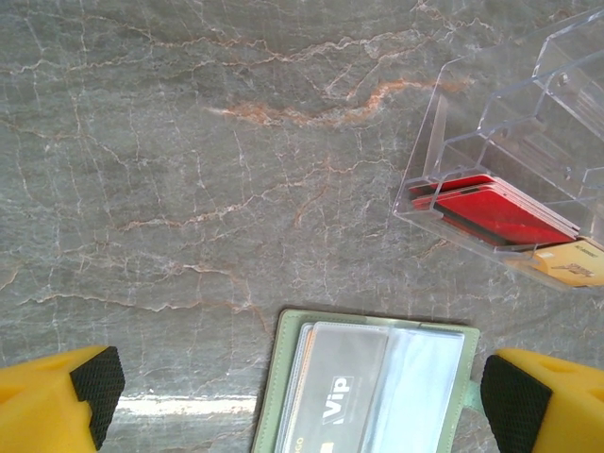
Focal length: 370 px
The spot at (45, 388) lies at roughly 3 inches from the camera.
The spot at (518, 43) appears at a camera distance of 10 inches.
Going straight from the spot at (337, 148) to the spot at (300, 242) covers 2 inches.
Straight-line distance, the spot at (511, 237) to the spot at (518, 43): 5 inches.
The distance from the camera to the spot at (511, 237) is 10 inches.
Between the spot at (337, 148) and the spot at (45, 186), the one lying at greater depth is the spot at (337, 148).
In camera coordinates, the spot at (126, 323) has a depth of 7 inches.
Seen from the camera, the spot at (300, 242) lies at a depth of 8 inches.
